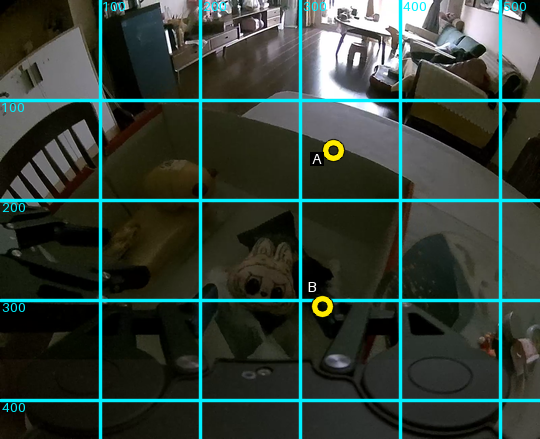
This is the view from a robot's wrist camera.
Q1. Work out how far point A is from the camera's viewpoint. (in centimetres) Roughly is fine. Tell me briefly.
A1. Around 19 cm.

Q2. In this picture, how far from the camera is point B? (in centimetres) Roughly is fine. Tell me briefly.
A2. 10 cm.

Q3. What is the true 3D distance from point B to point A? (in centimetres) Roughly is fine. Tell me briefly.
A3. Just about 14 cm.

